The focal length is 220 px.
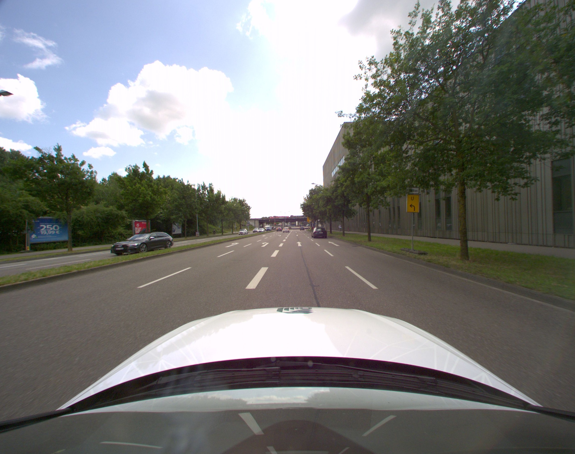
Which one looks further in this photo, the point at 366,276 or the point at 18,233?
the point at 18,233

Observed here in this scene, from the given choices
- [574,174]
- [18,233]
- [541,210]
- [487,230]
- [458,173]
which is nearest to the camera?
[458,173]

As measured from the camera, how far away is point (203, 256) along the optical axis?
11.6 metres

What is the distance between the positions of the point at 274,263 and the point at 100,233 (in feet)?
114

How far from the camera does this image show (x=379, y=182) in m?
15.1

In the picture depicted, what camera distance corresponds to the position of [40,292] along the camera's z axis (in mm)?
5127

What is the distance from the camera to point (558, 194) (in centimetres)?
1097

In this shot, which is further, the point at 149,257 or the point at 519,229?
the point at 519,229

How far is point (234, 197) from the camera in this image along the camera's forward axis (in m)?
66.7

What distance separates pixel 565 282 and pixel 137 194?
3380 centimetres

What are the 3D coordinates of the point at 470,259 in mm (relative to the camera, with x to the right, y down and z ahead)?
(6968, 1299, 8359)

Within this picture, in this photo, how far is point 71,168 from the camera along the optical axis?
60.9 feet

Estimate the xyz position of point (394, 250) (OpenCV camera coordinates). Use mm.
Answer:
(5330, 1287, 11153)

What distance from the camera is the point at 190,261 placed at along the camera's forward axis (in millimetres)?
9694

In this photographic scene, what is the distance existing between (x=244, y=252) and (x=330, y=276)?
749 cm

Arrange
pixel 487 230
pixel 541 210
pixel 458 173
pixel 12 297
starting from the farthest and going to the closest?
pixel 487 230 → pixel 541 210 → pixel 458 173 → pixel 12 297

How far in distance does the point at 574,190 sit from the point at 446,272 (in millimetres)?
9429

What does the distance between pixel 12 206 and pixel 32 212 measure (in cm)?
331

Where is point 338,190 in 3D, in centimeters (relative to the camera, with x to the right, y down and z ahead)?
(573, -415, 2607)

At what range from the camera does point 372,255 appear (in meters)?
10.9

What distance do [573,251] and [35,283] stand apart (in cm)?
1961

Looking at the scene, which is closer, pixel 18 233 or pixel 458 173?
pixel 458 173

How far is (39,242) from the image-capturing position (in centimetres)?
2347
